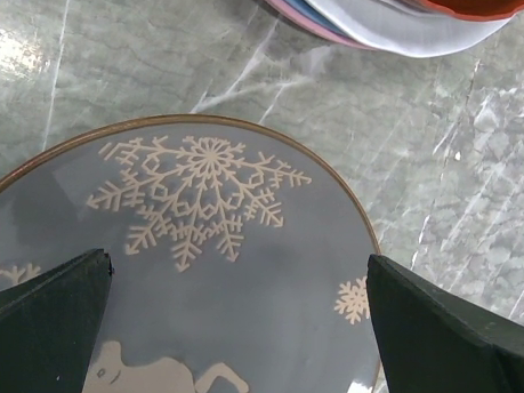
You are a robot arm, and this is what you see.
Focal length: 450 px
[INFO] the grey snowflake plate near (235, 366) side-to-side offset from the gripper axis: 3 mm left
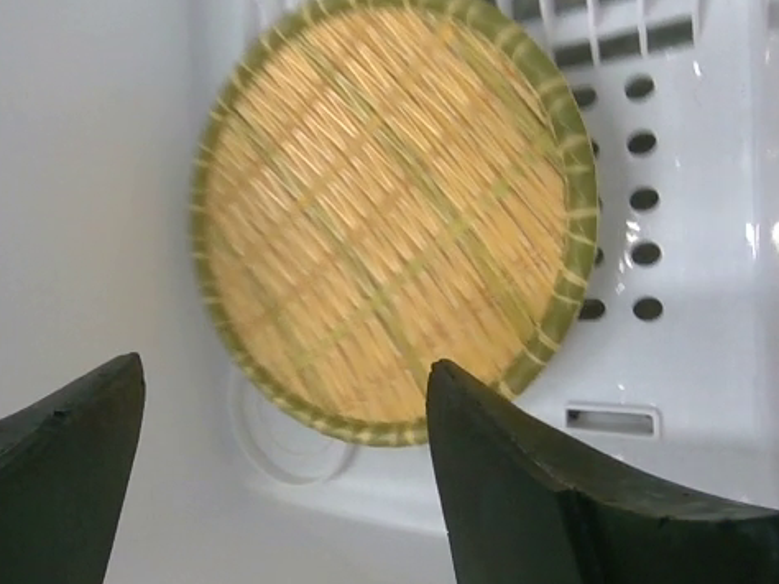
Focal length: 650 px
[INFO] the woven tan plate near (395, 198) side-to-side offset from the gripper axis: 41 mm right
